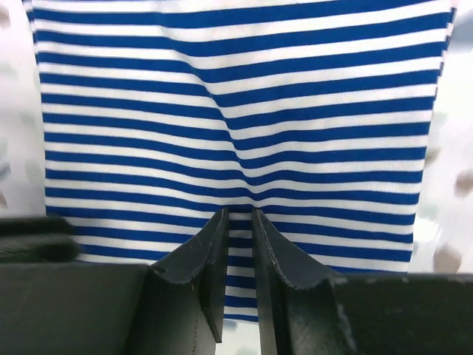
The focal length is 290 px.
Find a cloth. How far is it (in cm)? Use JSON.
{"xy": [188, 109], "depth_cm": 13.8}
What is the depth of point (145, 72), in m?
0.14
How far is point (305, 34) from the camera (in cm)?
12.0
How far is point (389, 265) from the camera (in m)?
0.13
